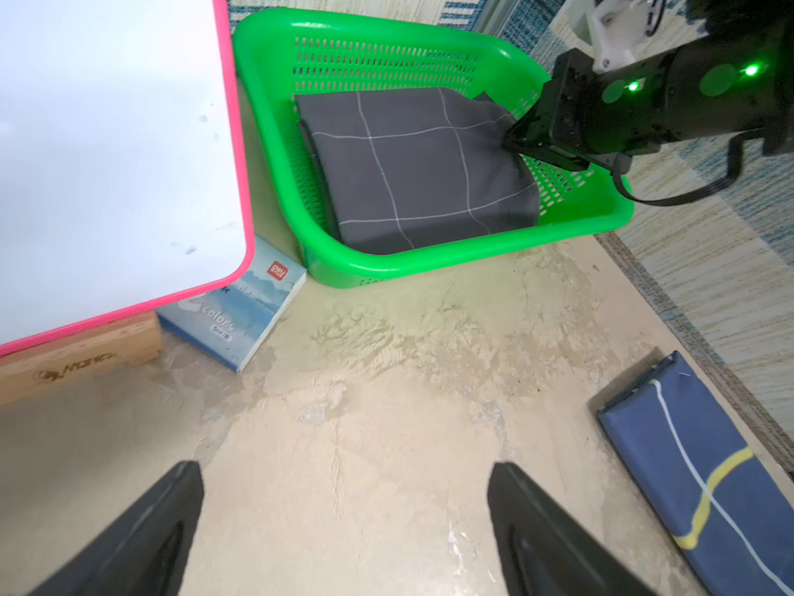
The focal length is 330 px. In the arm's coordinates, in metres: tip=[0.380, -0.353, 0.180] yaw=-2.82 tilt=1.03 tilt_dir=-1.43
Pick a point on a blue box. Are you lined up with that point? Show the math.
Blue box: at (239, 315)
Going straight down, the gripper lands at: (284, 492)
Error right in the image ≈ -0.046 m
Error up in the image ≈ 0.108 m
Image right, in the arm's axes = (cos(yaw), sin(yaw)) = (cos(-2.82), sin(-2.82)) = (-0.949, -0.316)
Image up, in the arm's axes = (-sin(yaw), cos(yaw)) = (0.316, -0.949)
Move = error right × image right + error up × image up = -0.046 × (-0.949, -0.316) + 0.108 × (0.316, -0.949) = (0.078, -0.088) m
Target = tip + move = (0.380, -0.353) + (0.078, -0.088) = (0.458, -0.441) m
Distance to move = √(0.078² + (-0.088)²) = 0.118 m
Lined up (within 0.02 m)? 0.118 ≥ 0.02, so no
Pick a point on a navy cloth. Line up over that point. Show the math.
Navy cloth: at (722, 491)
Going straight down, the gripper lands at: (284, 492)
Error right in the image ≈ 0.420 m
Error up in the image ≈ 0.000 m
Image right, in the arm's axes = (cos(yaw), sin(yaw)) = (cos(-2.82), sin(-2.82)) = (-0.949, -0.316)
Image up, in the arm's axes = (-sin(yaw), cos(yaw)) = (0.316, -0.949)
Move = error right × image right + error up × image up = 0.420 × (-0.949, -0.316) + 0.000 × (0.316, -0.949) = (-0.399, -0.133) m
Target = tip + move = (0.380, -0.353) + (-0.399, -0.133) = (-0.019, -0.486) m
Distance to move = √((-0.399)² + (-0.133)²) = 0.421 m
Already lined up (within 0.02 m)? 0.421 ≥ 0.02, so no
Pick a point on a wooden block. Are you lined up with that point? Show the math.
Wooden block: at (43, 357)
Going straight down, the gripper lands at: (284, 492)
Error right in the image ≈ -0.133 m
Error up in the image ≈ 0.055 m
Image right, in the arm's axes = (cos(yaw), sin(yaw)) = (cos(-2.82), sin(-2.82)) = (-0.949, -0.316)
Image up, in the arm's axes = (-sin(yaw), cos(yaw)) = (0.316, -0.949)
Move = error right × image right + error up × image up = -0.133 × (-0.949, -0.316) + 0.055 × (0.316, -0.949) = (0.144, -0.010) m
Target = tip + move = (0.380, -0.353) + (0.144, -0.010) = (0.524, -0.363) m
Distance to move = √(0.144² + (-0.010)²) = 0.144 m
Lined up (within 0.02 m)? 0.144 ≥ 0.02, so no
